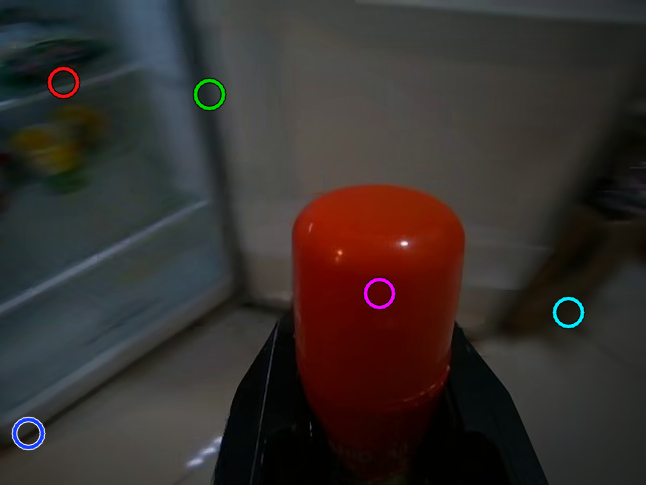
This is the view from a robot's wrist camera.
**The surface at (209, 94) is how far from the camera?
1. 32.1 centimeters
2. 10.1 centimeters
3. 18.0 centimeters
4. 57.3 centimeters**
4.

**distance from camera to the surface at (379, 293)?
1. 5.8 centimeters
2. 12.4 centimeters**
1.

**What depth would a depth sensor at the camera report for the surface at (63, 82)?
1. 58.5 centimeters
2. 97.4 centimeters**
1.

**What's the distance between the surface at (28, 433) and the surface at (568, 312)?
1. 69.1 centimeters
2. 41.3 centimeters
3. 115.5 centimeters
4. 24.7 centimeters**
3.

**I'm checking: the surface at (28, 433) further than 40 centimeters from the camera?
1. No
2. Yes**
2.

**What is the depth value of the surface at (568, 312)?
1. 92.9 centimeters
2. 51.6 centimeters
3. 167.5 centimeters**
1.

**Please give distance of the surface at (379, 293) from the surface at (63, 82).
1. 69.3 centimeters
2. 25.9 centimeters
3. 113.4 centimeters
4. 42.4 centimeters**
1.

